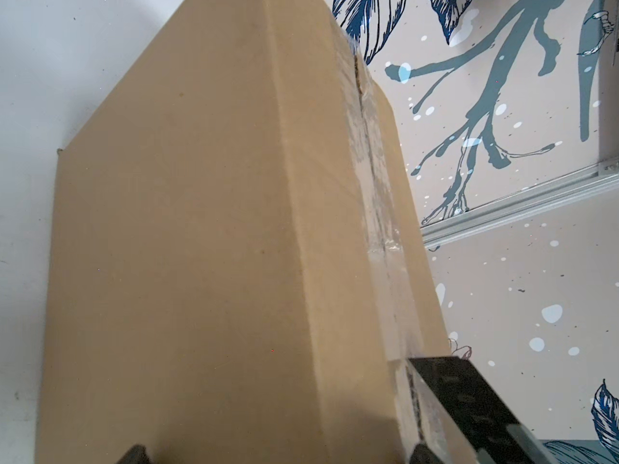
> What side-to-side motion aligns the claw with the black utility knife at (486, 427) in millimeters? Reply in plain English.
I'd say 68 millimetres to the right.
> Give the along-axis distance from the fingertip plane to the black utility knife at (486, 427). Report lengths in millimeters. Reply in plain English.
Estimated 10 millimetres.
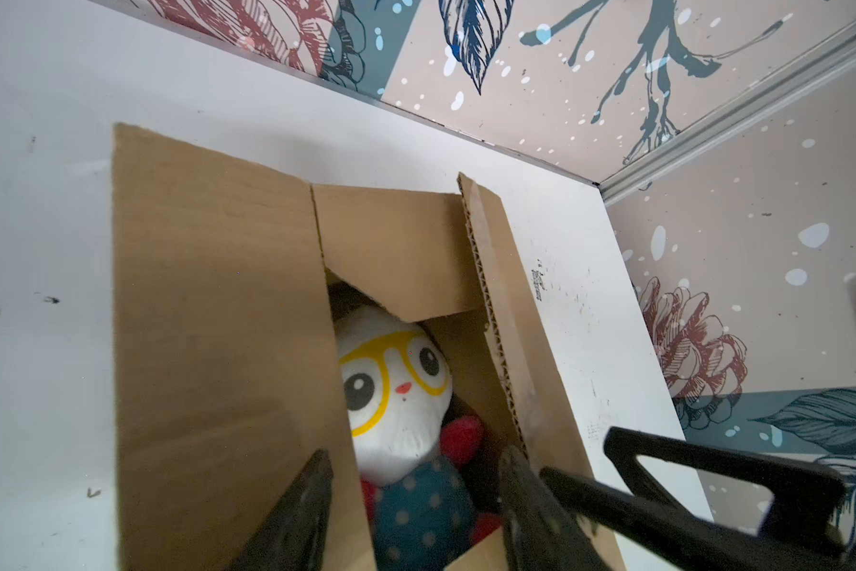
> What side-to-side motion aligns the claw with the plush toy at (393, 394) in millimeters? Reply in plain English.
I'd say 10 millimetres to the left.
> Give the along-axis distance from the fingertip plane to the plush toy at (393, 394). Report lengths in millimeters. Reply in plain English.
Estimated 81 millimetres.
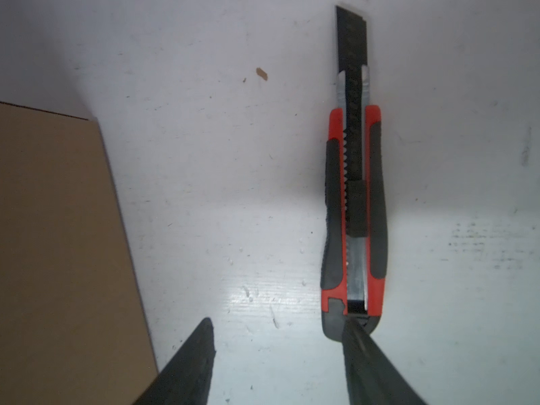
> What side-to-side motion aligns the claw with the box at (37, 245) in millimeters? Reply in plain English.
I'd say 127 millimetres to the left.
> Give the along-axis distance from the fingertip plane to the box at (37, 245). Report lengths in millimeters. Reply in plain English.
Estimated 36 millimetres.
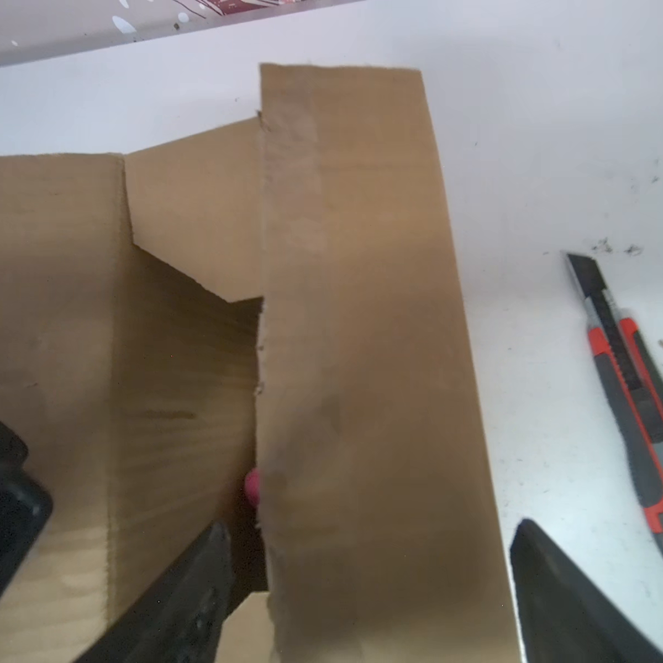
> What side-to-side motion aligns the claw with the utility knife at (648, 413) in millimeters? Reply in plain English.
I'd say 176 millimetres to the right.
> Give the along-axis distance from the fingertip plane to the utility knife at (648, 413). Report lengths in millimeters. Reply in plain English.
Estimated 123 millimetres.
